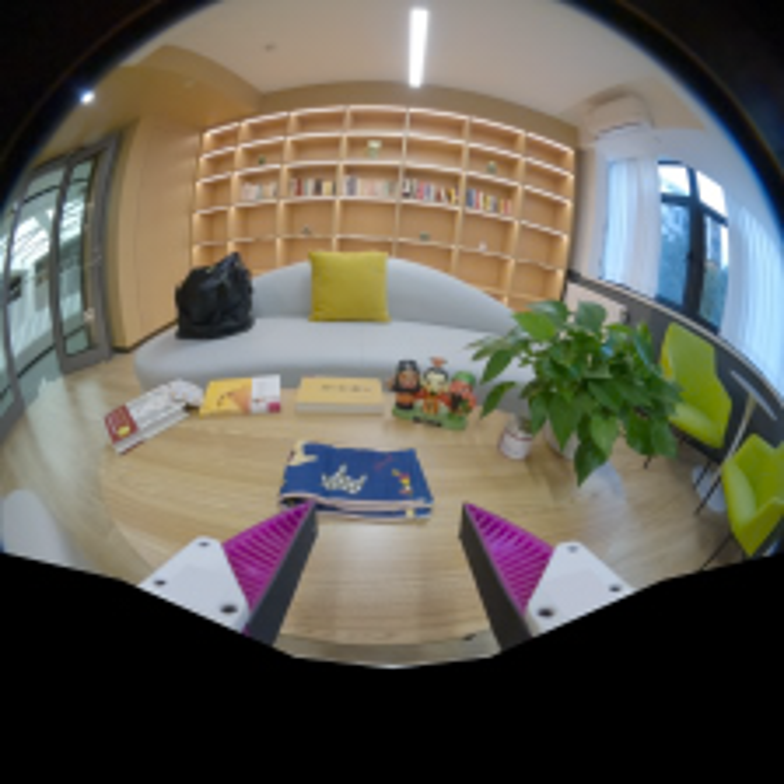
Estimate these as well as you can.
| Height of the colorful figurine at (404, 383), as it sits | 113 millimeters |
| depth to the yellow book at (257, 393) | 691 millimeters |
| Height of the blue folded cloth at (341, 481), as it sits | 41 millimeters |
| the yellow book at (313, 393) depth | 705 millimeters |
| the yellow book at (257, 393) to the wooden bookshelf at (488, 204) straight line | 2847 millimeters |
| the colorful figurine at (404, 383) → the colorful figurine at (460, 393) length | 125 millimeters |
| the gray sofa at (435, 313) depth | 1597 millimeters |
